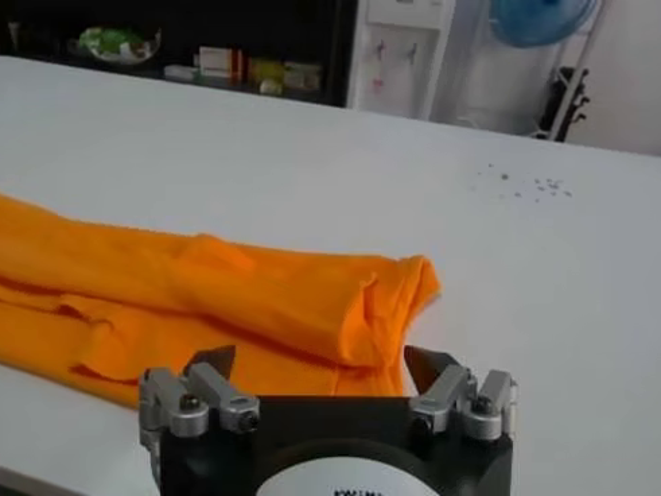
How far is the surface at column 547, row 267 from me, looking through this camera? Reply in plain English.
The distance from the camera to the surface at column 547, row 267 is 405 millimeters.
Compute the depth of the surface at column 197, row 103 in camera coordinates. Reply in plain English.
Seen from the camera, the surface at column 197, row 103 lies at a depth of 646 millimeters.
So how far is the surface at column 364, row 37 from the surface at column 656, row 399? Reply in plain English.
The estimated distance from the surface at column 656, row 399 to the surface at column 364, row 37 is 1392 millimeters.
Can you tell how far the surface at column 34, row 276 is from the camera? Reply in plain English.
The surface at column 34, row 276 has a depth from the camera of 306 millimeters.
